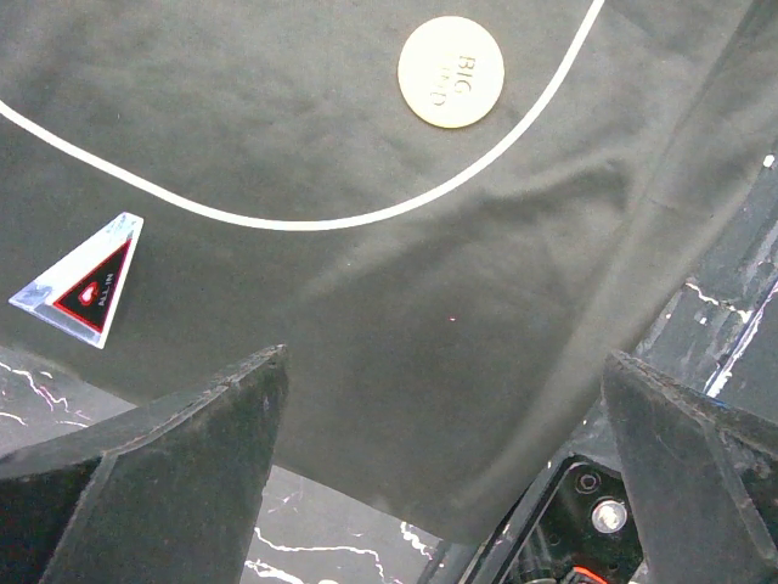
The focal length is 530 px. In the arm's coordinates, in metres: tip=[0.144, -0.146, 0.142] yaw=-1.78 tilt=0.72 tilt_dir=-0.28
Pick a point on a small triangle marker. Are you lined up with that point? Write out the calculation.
Small triangle marker: pixel (69, 297)
Where the gripper would land if lowered vertically: (432, 291)
Offset right in the image ≈ -0.158 m
Offset up in the image ≈ 0.004 m
Image right, in the arm's axes = (cos(yaw), sin(yaw)) = (cos(-1.78), sin(-1.78)) = (-0.208, -0.978)
Image up, in the arm's axes = (-sin(yaw), cos(yaw)) = (0.978, -0.208)
Move = offset right × image right + offset up × image up = -0.158 × (-0.208, -0.978) + 0.004 × (0.978, -0.208) = (0.037, 0.154) m
New position = tip + move = (0.144, -0.146) + (0.037, 0.154) = (0.181, 0.008) m
Distance to move = √(0.037² + 0.154²) = 0.158 m
Lined up (within 0.02 m)? 0.158 ≥ 0.02, so no
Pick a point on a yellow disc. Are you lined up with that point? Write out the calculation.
Yellow disc: pixel (452, 63)
Where the gripper would land if lowered vertically: (432, 291)
Offset right in the image ≈ 0.010 m
Offset up in the image ≈ 0.112 m
Image right, in the arm's axes = (cos(yaw), sin(yaw)) = (cos(-1.78), sin(-1.78)) = (-0.208, -0.978)
Image up, in the arm's axes = (-sin(yaw), cos(yaw)) = (0.978, -0.208)
Move = offset right × image right + offset up × image up = 0.010 × (-0.208, -0.978) + 0.112 × (0.978, -0.208) = (0.107, -0.033) m
New position = tip + move = (0.144, -0.146) + (0.107, -0.033) = (0.251, -0.179) m
Distance to move = √(0.107² + (-0.033)²) = 0.112 m
Lined up (within 0.02 m)? 0.112 ≥ 0.02, so no
